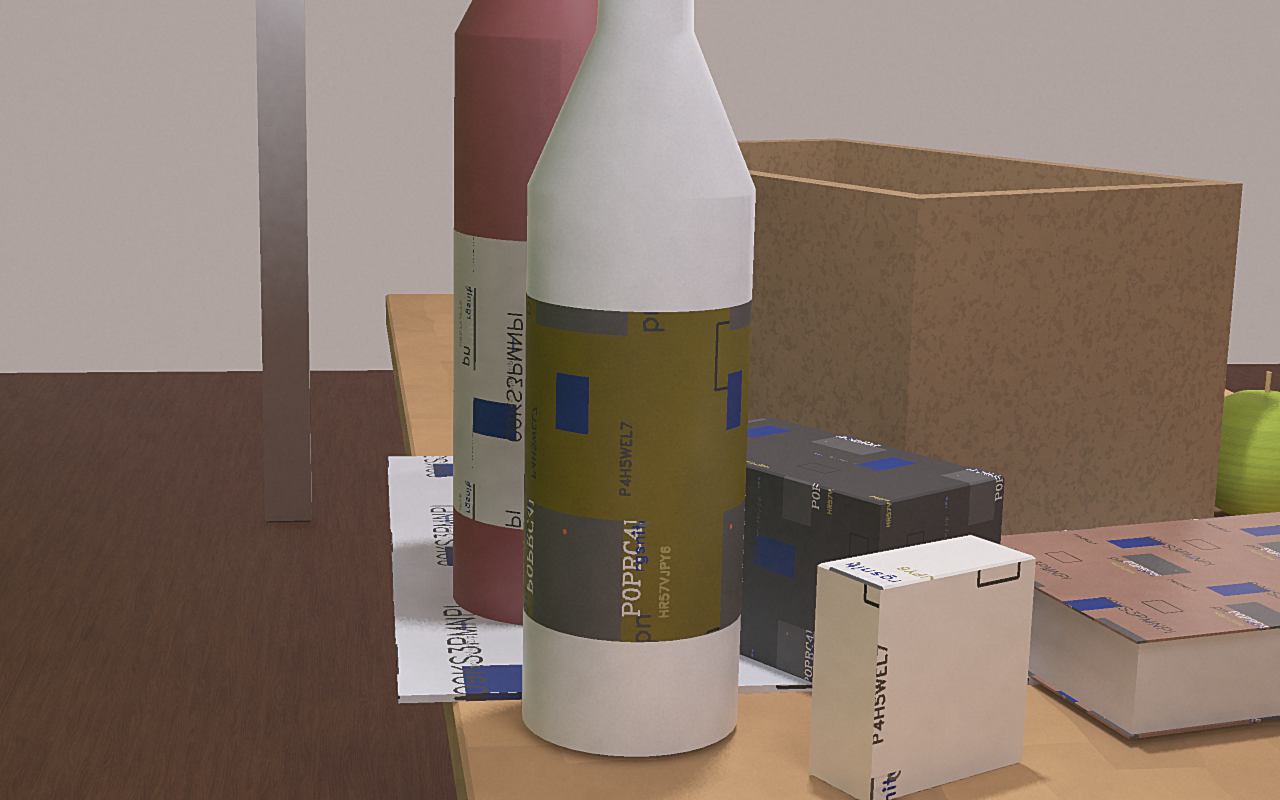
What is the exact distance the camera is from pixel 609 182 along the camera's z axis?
0.60m

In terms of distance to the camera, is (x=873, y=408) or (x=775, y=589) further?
(x=873, y=408)

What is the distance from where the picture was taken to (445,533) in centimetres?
89.1

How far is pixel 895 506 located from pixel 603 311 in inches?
5.51

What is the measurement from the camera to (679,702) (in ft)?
2.07

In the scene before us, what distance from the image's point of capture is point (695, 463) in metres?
0.62

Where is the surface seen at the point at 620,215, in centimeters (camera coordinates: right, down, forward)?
(-0.6, -5.8, 59.5)

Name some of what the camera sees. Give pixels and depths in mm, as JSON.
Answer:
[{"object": "box", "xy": [920, 666], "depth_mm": 604}]

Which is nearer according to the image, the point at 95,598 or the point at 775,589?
the point at 775,589

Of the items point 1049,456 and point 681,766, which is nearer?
point 681,766

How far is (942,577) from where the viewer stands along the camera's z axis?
0.60 metres

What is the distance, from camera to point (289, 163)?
3.63 metres

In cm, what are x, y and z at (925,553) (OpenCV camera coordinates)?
(9.4, 5.1, 62.6)

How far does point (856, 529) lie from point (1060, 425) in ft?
0.68

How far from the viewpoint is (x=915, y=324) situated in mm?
791

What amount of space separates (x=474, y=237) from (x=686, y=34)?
0.16 meters

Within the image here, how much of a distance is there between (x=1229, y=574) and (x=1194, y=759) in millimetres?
106

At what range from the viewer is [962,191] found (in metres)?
1.03
